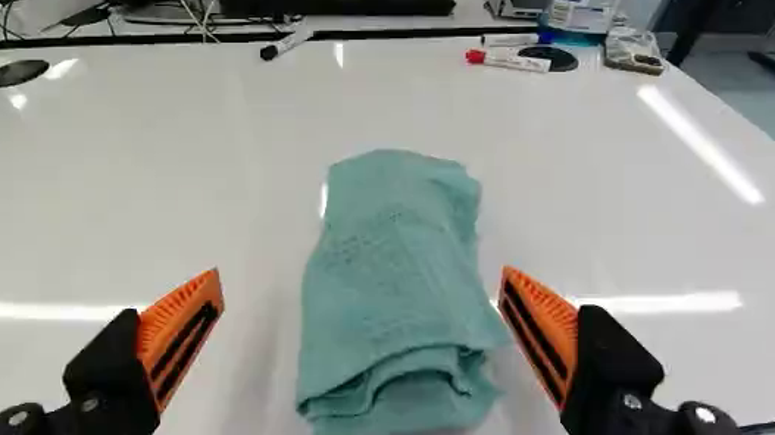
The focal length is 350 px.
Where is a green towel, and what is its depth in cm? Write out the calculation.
Location: (394, 290)
Edges: (302, 297), (487, 297)
Size in pixels = 487 - 302 = 185 px
Actual size ~ 12.0 cm
Depth = focal length * actual size / size in pixels = 350 * 12.0 / 185 = 22.7 cm
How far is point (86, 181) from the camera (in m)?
0.358
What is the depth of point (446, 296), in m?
0.206
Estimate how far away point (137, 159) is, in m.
0.383
